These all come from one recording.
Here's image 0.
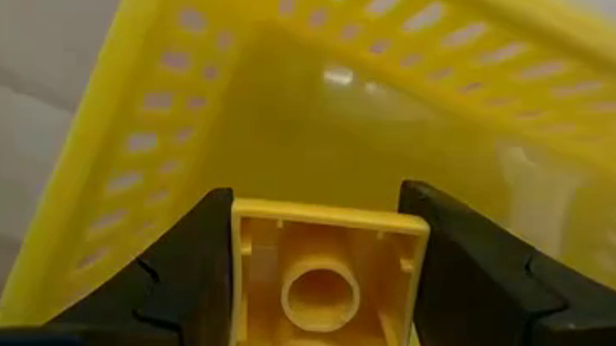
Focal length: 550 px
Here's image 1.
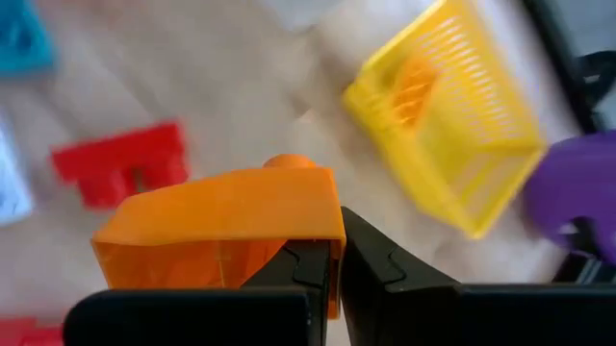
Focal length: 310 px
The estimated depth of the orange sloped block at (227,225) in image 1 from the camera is 83 mm.
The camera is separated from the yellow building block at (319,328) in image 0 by 90 mm.
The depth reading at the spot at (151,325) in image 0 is 59 mm.
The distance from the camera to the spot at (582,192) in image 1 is 274 mm.
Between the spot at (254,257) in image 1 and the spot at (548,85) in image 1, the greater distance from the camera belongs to the spot at (548,85) in image 1.
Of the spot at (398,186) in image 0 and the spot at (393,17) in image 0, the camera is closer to the spot at (393,17) in image 0.
